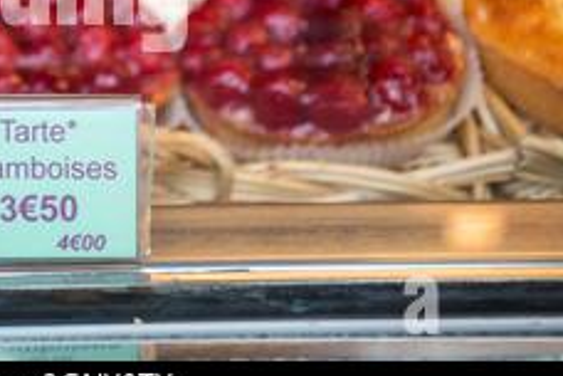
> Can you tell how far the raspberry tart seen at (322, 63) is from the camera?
About 65.6 cm.
